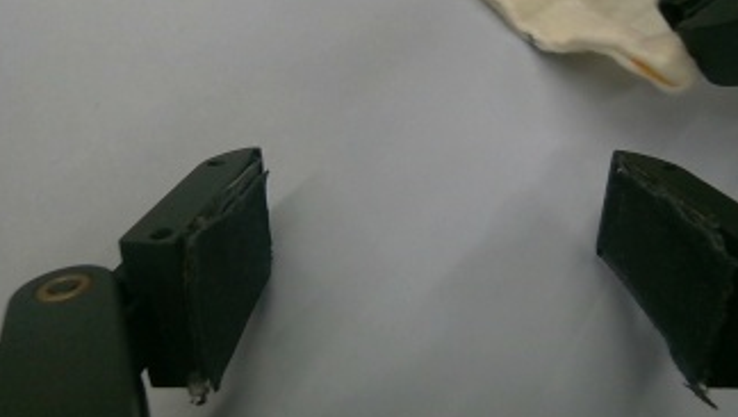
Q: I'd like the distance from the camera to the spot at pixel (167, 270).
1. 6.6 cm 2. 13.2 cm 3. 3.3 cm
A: 1. 6.6 cm
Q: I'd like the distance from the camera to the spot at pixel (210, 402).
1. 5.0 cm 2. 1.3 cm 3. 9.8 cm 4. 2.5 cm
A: 3. 9.8 cm
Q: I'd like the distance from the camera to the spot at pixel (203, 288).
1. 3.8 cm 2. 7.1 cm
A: 2. 7.1 cm
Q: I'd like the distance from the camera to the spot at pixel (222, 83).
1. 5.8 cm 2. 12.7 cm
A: 2. 12.7 cm
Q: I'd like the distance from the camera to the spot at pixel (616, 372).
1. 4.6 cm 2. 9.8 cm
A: 2. 9.8 cm
